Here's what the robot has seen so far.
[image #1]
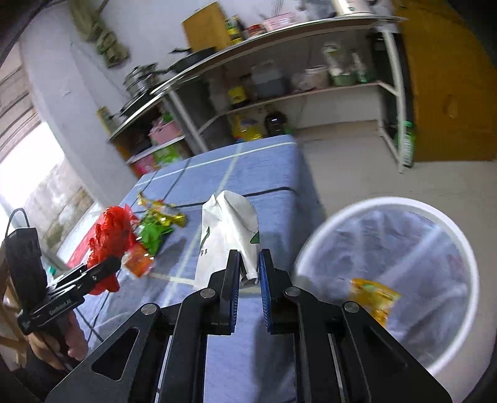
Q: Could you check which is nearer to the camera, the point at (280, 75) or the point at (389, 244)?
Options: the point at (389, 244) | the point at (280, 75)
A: the point at (389, 244)
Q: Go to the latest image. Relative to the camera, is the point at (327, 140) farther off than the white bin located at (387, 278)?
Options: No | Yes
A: Yes
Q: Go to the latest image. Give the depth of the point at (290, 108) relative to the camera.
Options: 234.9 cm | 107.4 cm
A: 107.4 cm
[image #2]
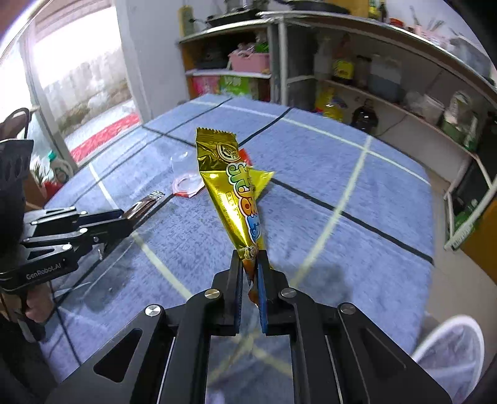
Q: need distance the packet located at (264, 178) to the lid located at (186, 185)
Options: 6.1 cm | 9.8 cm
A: 9.8 cm
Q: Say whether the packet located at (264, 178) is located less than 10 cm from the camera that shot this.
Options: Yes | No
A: No
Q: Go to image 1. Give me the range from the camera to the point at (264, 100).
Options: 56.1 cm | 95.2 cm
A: 95.2 cm
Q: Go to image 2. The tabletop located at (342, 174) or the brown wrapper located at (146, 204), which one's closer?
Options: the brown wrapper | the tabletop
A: the brown wrapper
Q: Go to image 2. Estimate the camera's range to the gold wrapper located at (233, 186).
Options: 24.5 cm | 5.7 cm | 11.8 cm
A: 11.8 cm
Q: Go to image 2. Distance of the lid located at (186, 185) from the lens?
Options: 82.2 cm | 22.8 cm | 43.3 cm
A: 22.8 cm
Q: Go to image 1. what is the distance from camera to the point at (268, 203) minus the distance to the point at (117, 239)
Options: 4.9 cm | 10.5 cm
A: 10.5 cm
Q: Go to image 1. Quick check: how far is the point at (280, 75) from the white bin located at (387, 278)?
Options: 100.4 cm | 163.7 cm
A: 100.4 cm
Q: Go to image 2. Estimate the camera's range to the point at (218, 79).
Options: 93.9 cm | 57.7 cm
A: 93.9 cm
